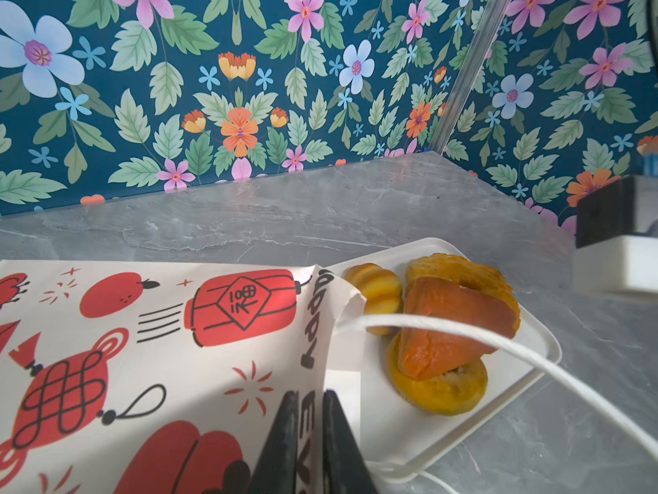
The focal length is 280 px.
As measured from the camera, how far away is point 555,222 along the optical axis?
0.677m

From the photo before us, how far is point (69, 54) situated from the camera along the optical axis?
32.6 centimetres

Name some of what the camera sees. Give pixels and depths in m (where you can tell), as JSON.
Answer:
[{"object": "white cord handle", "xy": [401, 318]}, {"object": "bag", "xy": [103, 342], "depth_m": 0.128}, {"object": "yellow ring", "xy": [436, 391]}]

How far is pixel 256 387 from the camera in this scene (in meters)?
0.107

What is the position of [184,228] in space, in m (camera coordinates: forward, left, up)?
(0.396, 0.216, 0.025)

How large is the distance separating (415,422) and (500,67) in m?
0.765

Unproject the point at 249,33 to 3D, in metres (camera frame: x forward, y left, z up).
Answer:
(0.426, 0.125, 0.311)

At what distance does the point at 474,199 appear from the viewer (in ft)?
2.092

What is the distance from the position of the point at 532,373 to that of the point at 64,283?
1.485ft

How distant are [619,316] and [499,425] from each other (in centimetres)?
31.5

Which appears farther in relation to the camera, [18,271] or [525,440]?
[525,440]

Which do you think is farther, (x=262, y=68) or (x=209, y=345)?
(x=262, y=68)

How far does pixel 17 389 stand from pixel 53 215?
0.366 metres

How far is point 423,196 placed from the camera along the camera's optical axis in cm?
60.8

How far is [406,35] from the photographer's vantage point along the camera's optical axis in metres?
0.589

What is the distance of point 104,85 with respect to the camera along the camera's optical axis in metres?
0.360

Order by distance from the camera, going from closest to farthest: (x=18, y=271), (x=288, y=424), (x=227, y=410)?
(x=288, y=424)
(x=227, y=410)
(x=18, y=271)

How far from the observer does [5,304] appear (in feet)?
0.526
